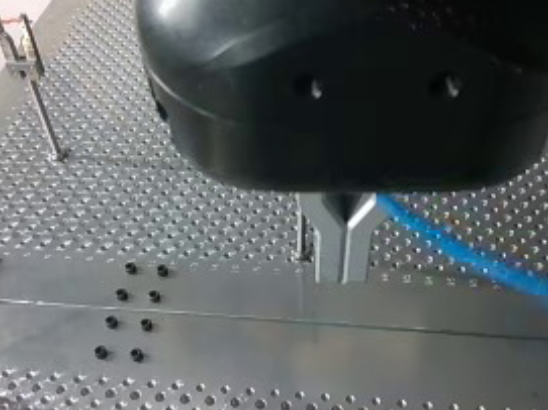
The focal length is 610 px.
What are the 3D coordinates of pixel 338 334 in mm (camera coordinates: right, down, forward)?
(55, 111, 520)

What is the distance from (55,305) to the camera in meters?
0.55

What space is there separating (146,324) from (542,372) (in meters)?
0.33

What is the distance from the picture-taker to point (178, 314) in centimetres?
54.1

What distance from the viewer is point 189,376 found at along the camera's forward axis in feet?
1.63

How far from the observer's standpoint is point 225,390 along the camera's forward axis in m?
0.49

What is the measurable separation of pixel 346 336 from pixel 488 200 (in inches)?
8.87

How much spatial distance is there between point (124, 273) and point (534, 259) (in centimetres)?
38.5

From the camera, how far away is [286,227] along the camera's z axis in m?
0.61

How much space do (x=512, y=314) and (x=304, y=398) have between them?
200 mm

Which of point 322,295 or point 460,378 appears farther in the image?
point 322,295

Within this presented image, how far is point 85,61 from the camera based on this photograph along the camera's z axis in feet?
2.74

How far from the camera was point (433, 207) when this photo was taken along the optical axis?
0.62 m

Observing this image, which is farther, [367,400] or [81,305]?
[81,305]

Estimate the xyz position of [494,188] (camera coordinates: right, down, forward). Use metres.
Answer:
(0.232, -0.017, 0.641)

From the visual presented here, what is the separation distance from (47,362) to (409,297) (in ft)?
1.03

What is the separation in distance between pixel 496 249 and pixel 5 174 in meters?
0.52

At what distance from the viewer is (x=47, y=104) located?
2.521ft

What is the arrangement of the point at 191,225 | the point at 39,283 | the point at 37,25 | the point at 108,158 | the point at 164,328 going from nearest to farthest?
the point at 164,328 < the point at 39,283 < the point at 191,225 < the point at 108,158 < the point at 37,25

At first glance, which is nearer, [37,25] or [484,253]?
[484,253]

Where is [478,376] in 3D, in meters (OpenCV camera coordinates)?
(0.165, 0.139, 0.488)

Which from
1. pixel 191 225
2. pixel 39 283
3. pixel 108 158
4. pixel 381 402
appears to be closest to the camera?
pixel 381 402

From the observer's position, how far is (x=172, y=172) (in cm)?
67.3
